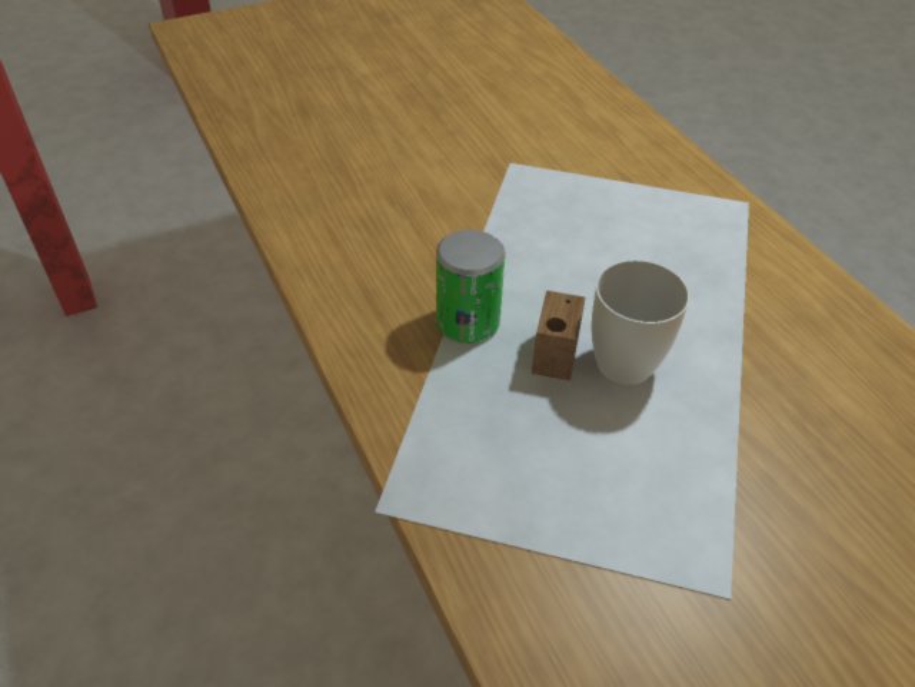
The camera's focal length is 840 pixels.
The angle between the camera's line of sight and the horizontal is 47°.
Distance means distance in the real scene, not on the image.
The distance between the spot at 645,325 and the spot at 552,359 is 11.7 cm.
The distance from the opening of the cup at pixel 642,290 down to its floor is 11.0 cm.
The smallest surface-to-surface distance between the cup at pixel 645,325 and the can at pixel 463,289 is 10.0 cm.
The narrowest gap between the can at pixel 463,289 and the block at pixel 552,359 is 4.7 cm.
